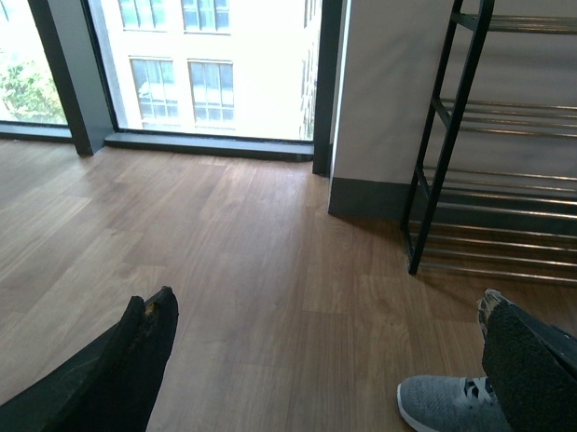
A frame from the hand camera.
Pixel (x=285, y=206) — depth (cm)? 114.8 cm
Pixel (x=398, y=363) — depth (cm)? 65.9 cm
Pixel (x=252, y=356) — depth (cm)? 67.2 cm
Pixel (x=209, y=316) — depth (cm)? 74.8 cm
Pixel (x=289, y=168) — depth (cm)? 141.7 cm
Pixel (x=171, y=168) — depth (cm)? 139.8 cm
